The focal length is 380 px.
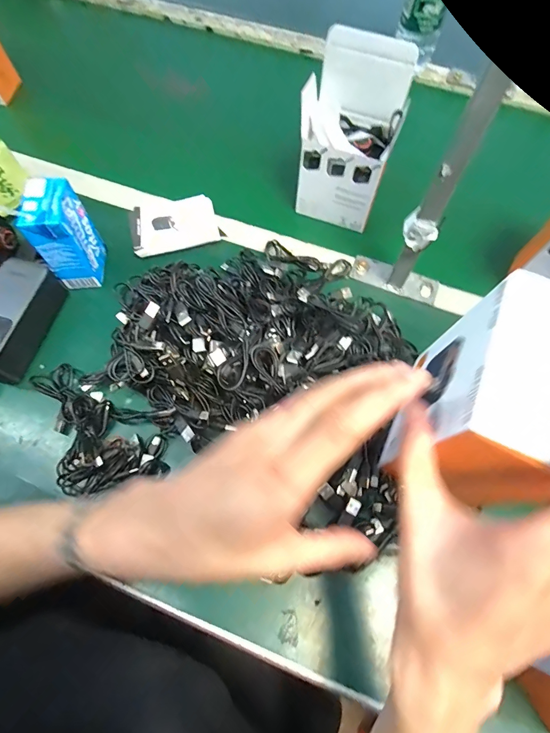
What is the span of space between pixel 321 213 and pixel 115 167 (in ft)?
1.708

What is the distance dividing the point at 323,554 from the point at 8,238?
19.62 inches

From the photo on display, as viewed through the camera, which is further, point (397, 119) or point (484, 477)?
point (397, 119)

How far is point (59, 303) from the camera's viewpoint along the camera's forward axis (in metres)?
0.452

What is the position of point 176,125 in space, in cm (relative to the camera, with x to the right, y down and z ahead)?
(-21.3, -51.9, 81.1)

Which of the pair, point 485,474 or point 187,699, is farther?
point 187,699

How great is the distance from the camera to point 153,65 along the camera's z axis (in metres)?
0.752

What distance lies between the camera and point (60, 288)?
1.466 feet

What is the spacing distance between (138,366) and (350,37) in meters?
0.388

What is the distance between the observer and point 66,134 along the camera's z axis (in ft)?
2.211

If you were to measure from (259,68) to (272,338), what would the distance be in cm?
62.1

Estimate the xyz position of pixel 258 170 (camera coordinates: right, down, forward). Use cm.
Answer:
(-3.6, -43.6, 83.9)

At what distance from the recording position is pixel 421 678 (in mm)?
183

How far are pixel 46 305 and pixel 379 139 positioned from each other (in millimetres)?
425

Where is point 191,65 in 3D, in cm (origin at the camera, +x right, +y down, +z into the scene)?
(-16.5, -59.0, 73.9)

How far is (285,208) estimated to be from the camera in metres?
0.857

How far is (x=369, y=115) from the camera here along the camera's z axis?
417mm

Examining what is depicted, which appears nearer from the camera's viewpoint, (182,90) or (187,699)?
(187,699)

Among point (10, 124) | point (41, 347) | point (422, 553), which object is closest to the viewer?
point (422, 553)

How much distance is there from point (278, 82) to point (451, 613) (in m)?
0.845

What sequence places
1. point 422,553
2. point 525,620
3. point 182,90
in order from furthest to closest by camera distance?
point 182,90 → point 422,553 → point 525,620

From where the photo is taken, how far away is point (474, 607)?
16.2cm

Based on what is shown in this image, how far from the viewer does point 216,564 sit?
0.194 m
